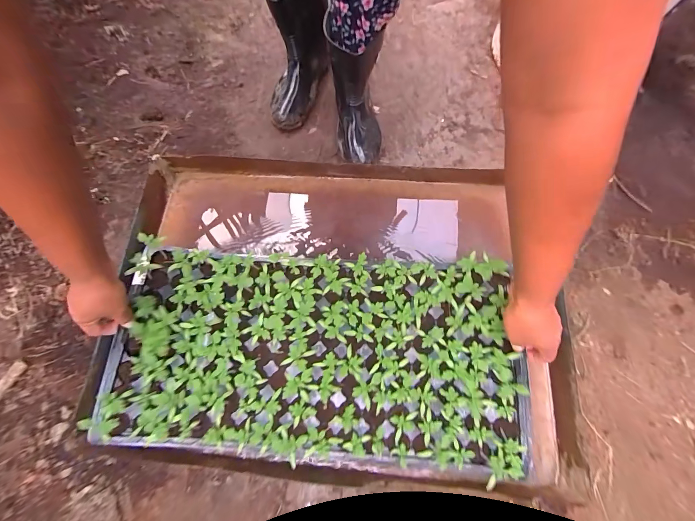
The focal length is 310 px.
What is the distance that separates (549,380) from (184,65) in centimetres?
95.5

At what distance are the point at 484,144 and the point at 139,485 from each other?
0.835m

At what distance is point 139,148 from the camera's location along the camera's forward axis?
2.124ft

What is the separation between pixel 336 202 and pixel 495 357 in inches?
14.41

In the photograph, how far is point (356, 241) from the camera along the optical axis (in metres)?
0.560

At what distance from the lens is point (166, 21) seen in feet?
2.511

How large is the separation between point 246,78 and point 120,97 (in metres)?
0.283

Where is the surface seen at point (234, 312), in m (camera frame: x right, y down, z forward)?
(-0.169, 0.078, 0.458)

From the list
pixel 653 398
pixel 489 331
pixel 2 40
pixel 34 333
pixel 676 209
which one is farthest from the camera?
pixel 676 209

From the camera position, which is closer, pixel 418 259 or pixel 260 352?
pixel 260 352

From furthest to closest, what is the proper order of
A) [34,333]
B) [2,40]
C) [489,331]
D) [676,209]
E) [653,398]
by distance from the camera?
[676,209] → [34,333] → [653,398] → [489,331] → [2,40]

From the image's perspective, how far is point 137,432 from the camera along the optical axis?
0.394 m

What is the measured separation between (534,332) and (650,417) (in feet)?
0.979

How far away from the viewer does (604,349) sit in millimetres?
492

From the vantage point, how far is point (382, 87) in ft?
2.226

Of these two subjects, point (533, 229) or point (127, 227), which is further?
point (127, 227)

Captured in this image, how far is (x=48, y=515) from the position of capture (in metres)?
0.424

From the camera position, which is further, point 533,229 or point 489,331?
point 489,331

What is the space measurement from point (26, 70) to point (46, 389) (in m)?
0.499

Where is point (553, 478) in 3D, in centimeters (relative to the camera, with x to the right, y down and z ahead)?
(28.0, 29.6, 41.7)

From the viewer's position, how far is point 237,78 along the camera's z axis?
2.289 feet

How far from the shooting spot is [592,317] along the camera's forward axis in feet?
1.653

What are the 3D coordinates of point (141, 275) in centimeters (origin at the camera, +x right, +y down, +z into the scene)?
(-31.8, 2.3, 47.2)
